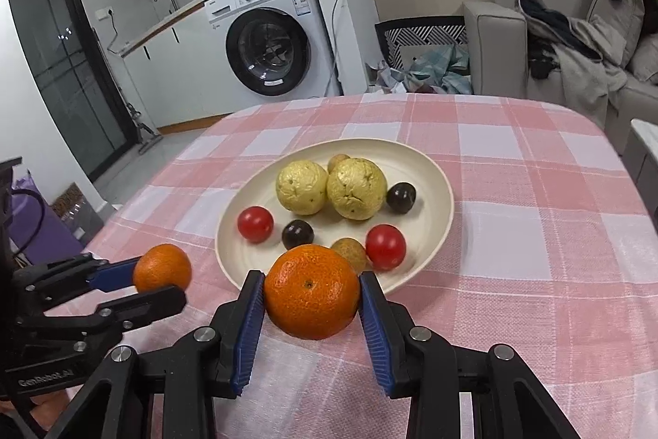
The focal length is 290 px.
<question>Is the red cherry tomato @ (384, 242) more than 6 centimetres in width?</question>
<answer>no</answer>
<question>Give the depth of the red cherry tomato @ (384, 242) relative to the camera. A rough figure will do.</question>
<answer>Approximately 18 centimetres.</answer>
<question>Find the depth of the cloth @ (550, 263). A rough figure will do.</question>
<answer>15 centimetres.</answer>
